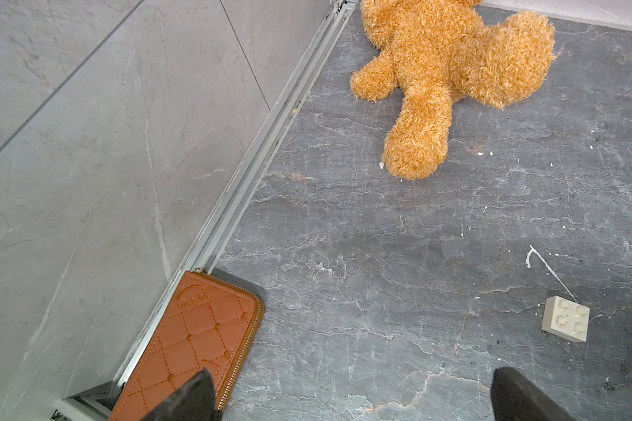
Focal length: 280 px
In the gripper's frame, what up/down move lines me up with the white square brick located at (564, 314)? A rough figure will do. You'd move 11 centimetres down.
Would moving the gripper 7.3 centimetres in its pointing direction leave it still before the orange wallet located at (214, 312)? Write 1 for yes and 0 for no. 1
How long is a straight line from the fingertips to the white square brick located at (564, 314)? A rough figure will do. Close to 28 centimetres.
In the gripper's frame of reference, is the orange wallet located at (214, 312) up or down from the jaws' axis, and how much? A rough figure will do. You'd move 12 centimetres down.
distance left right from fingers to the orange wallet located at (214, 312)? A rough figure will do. Just about 15 centimetres to the left.
